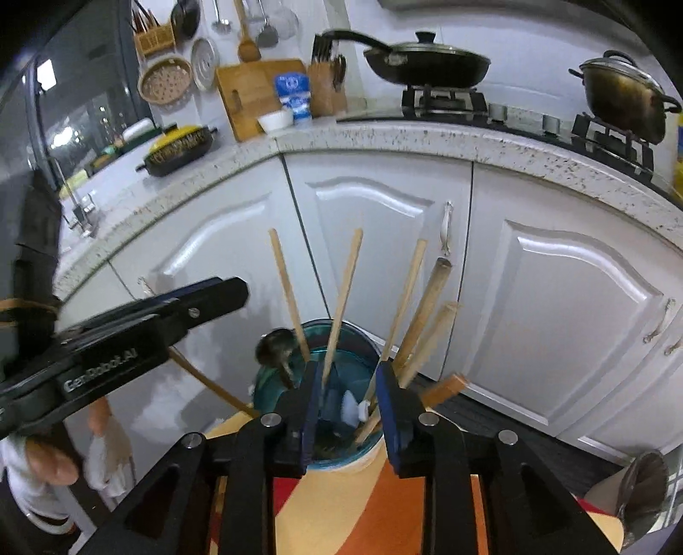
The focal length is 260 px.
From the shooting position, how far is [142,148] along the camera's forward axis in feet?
2.078

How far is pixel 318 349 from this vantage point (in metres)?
0.245

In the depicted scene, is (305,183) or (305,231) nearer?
(305,183)

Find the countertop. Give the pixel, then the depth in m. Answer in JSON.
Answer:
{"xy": [384, 137], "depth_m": 0.358}

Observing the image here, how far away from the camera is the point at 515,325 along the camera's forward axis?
0.445 m

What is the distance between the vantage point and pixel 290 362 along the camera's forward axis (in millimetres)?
241

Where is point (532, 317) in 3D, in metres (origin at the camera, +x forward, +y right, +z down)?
(0.405, 0.357, 0.028)

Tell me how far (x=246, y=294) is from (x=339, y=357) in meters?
0.126

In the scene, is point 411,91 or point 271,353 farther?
point 411,91

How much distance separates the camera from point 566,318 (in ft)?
1.137

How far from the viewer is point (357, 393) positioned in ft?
0.775

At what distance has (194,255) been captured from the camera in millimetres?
500

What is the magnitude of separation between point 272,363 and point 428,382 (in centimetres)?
71.2

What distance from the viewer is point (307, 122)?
641mm

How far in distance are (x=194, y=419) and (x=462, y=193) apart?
86.6 cm

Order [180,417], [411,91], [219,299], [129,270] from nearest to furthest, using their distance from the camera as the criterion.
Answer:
[219,299]
[129,270]
[411,91]
[180,417]

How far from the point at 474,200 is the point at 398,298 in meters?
0.338

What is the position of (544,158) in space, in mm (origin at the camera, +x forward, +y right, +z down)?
(219, 250, -181)
